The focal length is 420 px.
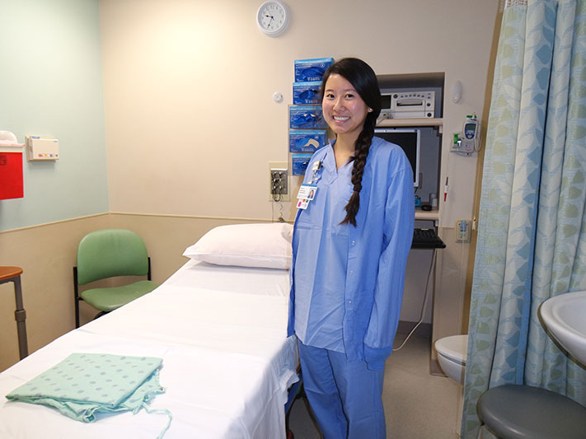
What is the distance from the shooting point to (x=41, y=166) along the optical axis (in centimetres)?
283

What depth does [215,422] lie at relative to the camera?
47.9 inches

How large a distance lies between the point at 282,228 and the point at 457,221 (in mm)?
1166

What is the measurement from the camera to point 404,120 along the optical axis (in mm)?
2814

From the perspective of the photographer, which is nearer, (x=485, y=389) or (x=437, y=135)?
(x=485, y=389)

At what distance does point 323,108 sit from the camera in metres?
1.58

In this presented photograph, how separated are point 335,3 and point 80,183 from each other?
89.5 inches

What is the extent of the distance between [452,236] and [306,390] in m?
1.63

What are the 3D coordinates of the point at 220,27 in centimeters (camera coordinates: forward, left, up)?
(307, 53, 141)

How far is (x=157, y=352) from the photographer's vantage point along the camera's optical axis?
162 cm

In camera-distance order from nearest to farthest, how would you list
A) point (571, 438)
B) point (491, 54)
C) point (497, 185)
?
point (571, 438)
point (497, 185)
point (491, 54)

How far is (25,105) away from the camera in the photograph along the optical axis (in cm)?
269

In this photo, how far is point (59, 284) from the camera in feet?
10.0

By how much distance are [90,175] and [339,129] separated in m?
2.47

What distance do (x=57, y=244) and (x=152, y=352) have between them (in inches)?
71.3

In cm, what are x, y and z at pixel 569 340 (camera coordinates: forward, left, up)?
(106, -71, -31)

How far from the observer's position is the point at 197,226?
3.31 m

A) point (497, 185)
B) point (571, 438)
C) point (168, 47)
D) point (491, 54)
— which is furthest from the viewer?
point (168, 47)

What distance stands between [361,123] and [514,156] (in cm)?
58

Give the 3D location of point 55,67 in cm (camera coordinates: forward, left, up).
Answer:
(291, 164, 106)

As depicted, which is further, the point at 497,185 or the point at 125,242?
the point at 125,242

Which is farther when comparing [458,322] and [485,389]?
[458,322]

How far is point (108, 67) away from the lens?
335cm
